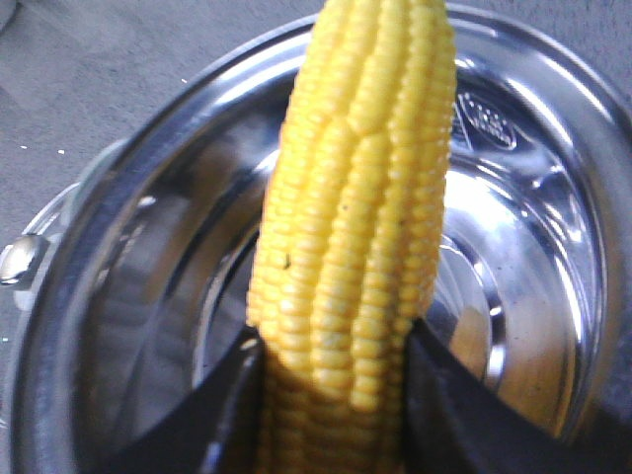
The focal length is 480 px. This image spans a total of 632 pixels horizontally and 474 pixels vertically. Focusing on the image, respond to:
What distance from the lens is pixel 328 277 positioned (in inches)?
3.95

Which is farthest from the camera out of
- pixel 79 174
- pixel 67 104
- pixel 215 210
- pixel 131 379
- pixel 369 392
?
pixel 67 104

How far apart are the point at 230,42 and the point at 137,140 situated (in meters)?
0.30

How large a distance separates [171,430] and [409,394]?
4.9cm

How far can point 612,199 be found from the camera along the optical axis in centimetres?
12.6

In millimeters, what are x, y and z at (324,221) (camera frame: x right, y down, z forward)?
(1, -1, 102)

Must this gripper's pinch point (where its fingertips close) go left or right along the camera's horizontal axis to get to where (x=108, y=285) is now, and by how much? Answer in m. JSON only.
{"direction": "left", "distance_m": 0.098}

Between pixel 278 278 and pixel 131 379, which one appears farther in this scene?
pixel 131 379

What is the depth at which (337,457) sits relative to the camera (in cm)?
9.6

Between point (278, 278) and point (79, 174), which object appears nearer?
point (278, 278)

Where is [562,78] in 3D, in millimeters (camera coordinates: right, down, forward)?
(74, -45, 149)

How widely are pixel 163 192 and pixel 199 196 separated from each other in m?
0.02

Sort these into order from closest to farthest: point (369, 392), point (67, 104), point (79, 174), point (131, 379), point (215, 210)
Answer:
point (369, 392) < point (131, 379) < point (215, 210) < point (79, 174) < point (67, 104)

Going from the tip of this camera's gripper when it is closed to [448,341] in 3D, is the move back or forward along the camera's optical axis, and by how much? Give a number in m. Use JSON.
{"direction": "forward", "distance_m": 0.097}

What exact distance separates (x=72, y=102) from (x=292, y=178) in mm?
587

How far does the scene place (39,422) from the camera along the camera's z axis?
184mm

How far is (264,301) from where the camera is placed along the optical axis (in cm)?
10.4

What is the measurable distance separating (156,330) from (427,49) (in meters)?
0.19

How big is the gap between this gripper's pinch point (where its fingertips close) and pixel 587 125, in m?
0.10

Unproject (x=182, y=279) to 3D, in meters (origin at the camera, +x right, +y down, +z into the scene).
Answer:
(-0.072, 0.028, 0.253)

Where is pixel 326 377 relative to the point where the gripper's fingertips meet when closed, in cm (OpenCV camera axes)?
(0.1, -0.2, -2.0)

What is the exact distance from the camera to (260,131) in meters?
0.25

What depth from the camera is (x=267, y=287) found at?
0.10m

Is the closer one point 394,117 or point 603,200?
point 394,117

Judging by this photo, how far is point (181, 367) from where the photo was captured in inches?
9.53

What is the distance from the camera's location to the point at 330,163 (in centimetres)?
10.4

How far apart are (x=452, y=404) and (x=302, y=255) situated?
0.04 metres
